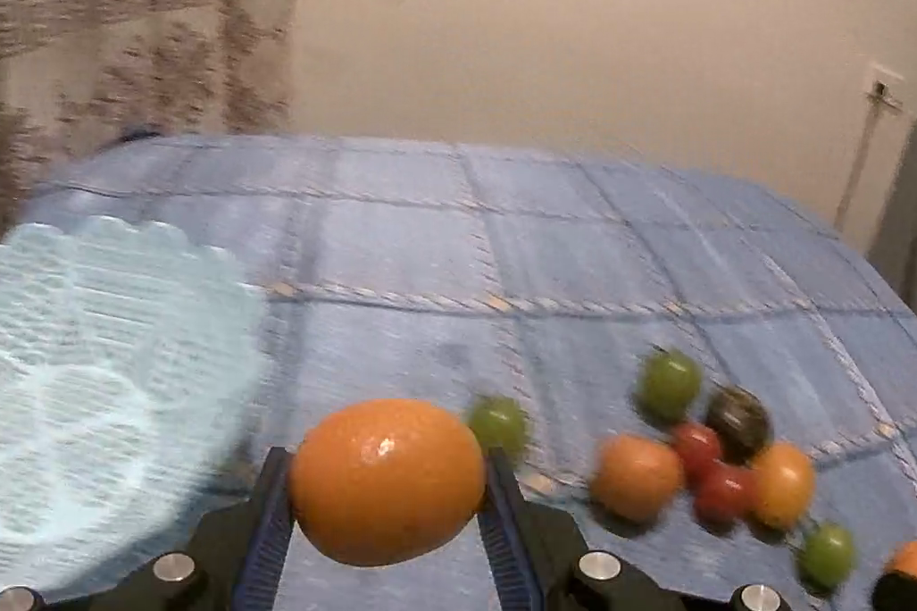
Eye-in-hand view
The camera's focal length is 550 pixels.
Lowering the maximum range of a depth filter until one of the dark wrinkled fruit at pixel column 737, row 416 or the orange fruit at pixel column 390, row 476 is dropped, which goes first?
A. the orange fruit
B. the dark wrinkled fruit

B

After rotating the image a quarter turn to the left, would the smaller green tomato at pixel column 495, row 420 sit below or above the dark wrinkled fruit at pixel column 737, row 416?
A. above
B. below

B

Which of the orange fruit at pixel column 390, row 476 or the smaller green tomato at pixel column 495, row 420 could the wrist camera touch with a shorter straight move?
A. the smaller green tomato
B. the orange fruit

B

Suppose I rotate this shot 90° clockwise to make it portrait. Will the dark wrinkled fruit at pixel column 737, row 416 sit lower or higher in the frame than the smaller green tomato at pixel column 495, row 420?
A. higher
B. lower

B

